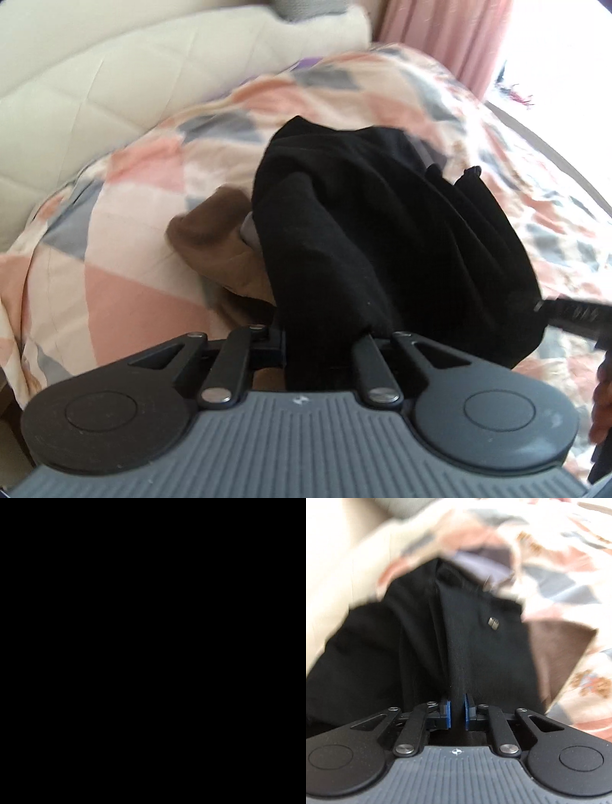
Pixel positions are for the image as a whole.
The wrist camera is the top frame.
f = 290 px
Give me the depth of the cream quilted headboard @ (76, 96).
Approximately 0.314 m.

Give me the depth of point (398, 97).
Approximately 0.480 m.

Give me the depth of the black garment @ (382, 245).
Approximately 0.181 m.

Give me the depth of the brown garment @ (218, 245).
Approximately 0.253 m.

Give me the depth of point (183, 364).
Approximately 0.070 m.

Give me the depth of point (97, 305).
Approximately 0.217 m.

